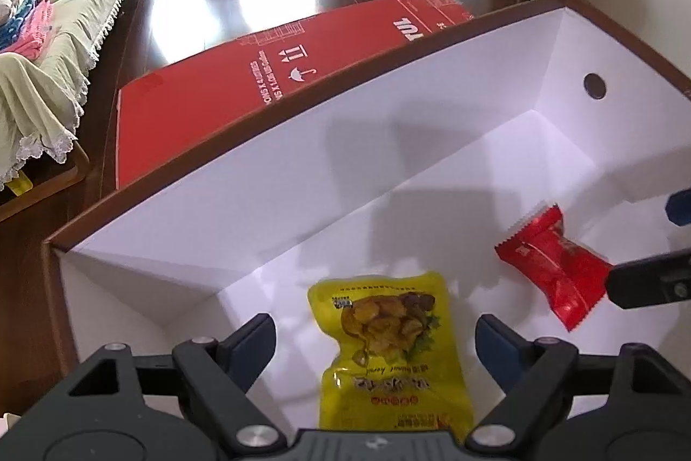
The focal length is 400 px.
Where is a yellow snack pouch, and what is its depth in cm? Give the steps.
Location: (394, 377)
Opposite edges: (331, 365), (457, 354)
Apparent span = √((457 - 331)² + (365 - 354)²) = 126 px
Real span ≈ 6.7 cm
Distance from the camera = focal length · real span / apparent span = 400 · 6.7 / 126 = 21.3 cm
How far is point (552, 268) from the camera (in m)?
0.22
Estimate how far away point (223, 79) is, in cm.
34.6
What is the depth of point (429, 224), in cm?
25.8
